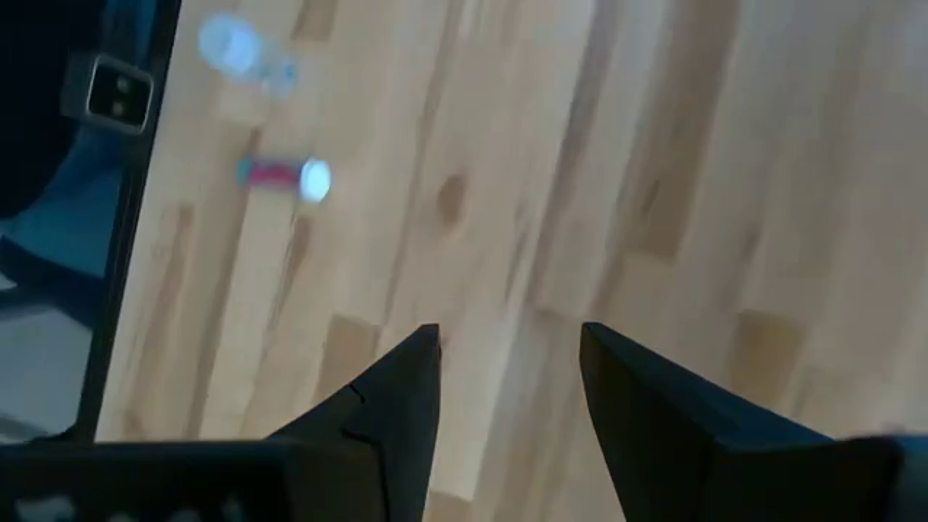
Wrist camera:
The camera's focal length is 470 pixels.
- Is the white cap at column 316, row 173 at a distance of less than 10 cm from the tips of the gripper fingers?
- no
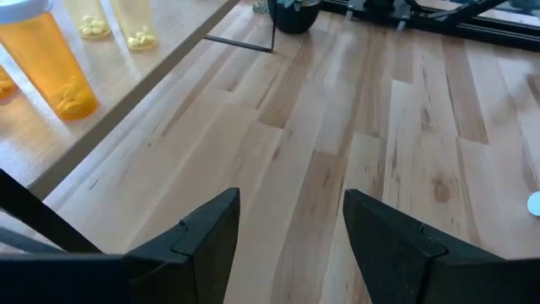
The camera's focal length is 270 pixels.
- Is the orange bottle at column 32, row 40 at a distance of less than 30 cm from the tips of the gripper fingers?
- yes
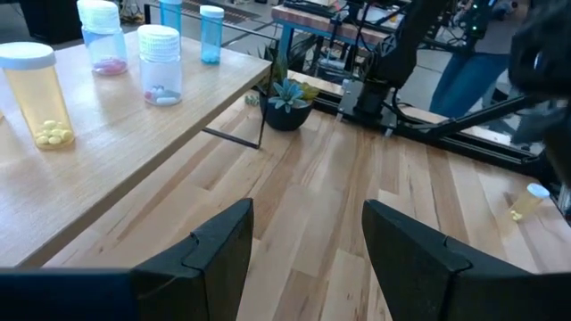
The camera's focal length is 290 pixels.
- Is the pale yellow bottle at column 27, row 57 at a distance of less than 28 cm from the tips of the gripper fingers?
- yes
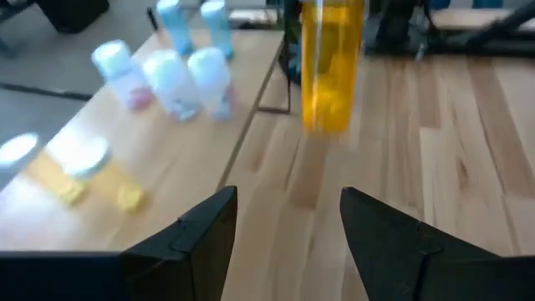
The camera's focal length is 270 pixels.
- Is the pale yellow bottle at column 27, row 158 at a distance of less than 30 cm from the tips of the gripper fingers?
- yes
